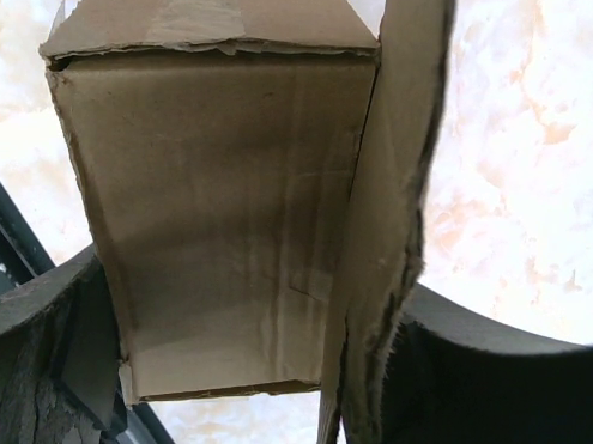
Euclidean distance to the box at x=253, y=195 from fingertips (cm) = 5.2
